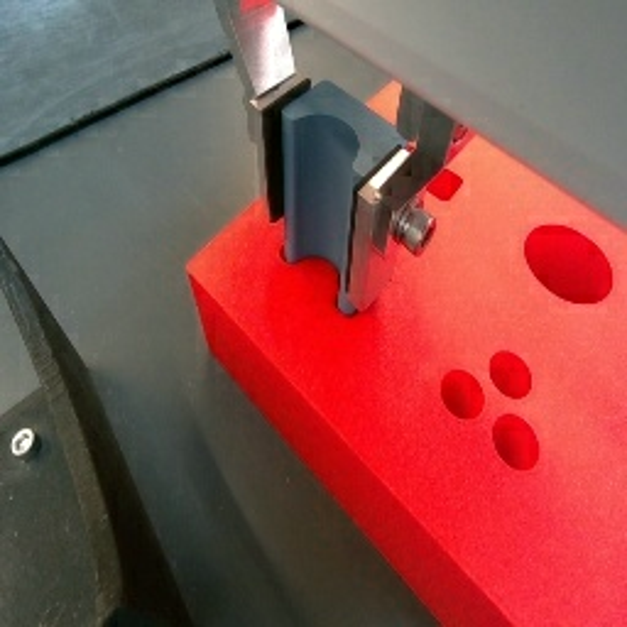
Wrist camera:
Tell me the distance from the viewpoint to the point at <60, 424>. Tell me briefly.
=> Close to 12.5 centimeters.
The point at <566, 542> is how far from the point at <326, 405>? Answer in a sentence.
=> It comes to 7.7 centimeters.
Tell me if the point at <488, 608> is beyond 20 centimeters from the camera. Write 1 for yes and 0 for no.
=> 0
How far into the scene is the point at <566, 542>, counting from the camera? Answer in a sentence.
=> I'd estimate 11.1 centimeters.
